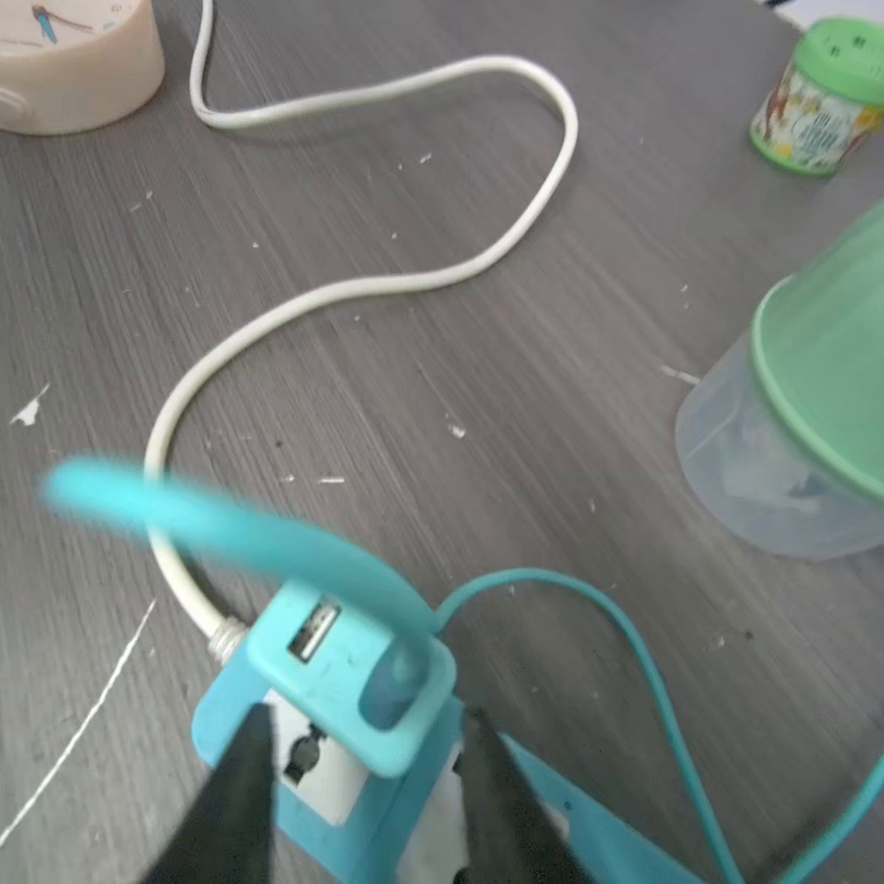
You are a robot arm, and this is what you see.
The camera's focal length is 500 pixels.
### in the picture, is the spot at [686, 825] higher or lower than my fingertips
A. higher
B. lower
B

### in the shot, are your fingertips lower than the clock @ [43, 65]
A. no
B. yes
B

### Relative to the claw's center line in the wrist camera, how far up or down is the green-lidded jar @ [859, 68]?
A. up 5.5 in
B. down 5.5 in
A

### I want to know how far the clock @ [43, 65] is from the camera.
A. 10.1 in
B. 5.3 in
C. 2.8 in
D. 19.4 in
A

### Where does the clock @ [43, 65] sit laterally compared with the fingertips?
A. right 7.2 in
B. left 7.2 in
B

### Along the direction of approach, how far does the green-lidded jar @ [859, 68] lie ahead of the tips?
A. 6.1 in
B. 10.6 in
B

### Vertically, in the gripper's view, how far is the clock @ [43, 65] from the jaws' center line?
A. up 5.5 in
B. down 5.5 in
A

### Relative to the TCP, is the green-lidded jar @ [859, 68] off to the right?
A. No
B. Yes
B

